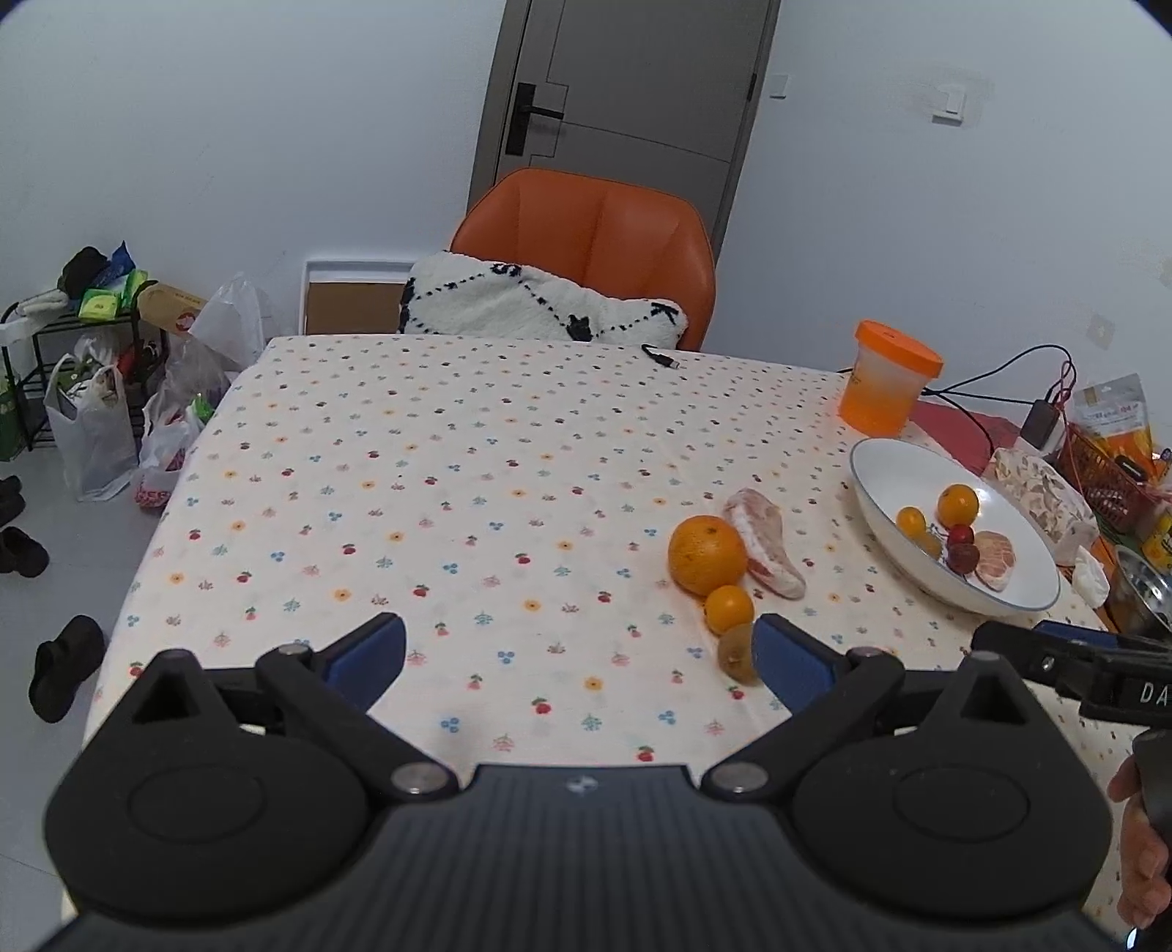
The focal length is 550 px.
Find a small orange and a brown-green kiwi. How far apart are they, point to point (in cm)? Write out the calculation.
Small orange: pixel (729, 608), depth ≈ 25.1 cm
Brown-green kiwi: pixel (735, 650), depth ≈ 23.5 cm
Difference across the image ≈ 1.6 cm
Depth difference = 25.1 − 23.5 = 1.6 cm
Distance = √(difference across the image² + depth difference²) = √(1.6² + 1.6²) = 2.3 cm
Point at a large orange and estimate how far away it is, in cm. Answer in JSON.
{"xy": [707, 553], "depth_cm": 26.7}
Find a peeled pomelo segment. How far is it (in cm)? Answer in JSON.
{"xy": [764, 543], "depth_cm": 30.1}
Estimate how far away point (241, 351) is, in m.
1.289
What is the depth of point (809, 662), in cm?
10.6
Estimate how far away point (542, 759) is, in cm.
19.0
